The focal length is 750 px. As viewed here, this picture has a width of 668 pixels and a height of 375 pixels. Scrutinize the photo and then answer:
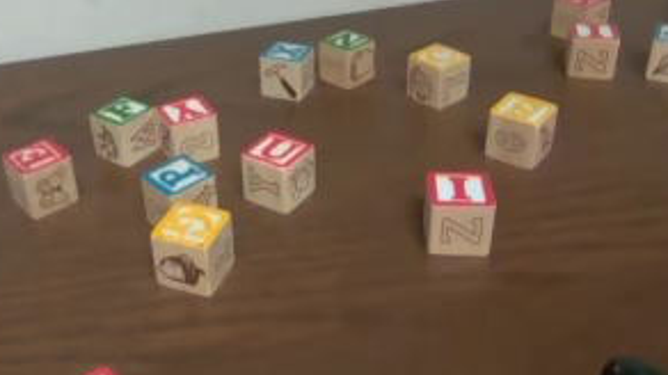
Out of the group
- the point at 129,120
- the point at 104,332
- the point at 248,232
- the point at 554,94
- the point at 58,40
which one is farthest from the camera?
the point at 58,40

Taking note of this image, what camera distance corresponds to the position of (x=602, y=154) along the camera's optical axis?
0.462 metres

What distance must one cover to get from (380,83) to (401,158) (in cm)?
10.0

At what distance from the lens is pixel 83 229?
395 mm

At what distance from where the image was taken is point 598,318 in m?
0.351

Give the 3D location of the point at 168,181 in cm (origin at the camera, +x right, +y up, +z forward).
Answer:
(-8.7, 0.3, 37.9)

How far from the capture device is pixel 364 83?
0.539 m

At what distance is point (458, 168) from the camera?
1.472ft

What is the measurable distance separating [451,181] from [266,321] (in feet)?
0.380

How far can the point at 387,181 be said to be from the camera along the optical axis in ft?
1.433

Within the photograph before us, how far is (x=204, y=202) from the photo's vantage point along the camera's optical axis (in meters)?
0.388

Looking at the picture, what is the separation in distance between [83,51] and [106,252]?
10.76 inches

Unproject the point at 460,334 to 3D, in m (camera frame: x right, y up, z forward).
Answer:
(0.053, -0.064, 0.340)

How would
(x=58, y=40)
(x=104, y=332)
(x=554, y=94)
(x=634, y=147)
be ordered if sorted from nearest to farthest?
(x=104, y=332), (x=634, y=147), (x=554, y=94), (x=58, y=40)

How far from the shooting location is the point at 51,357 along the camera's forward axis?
0.321m

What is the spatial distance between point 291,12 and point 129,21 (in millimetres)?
141

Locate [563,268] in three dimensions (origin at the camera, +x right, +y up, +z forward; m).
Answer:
(0.108, -0.038, 0.378)

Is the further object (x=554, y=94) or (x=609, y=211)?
(x=554, y=94)

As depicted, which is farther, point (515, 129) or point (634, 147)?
point (634, 147)

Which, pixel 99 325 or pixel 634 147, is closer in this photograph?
pixel 99 325

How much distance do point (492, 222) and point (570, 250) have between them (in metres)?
0.047

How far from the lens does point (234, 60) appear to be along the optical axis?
57.7 centimetres

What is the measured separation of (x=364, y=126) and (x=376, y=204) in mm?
85
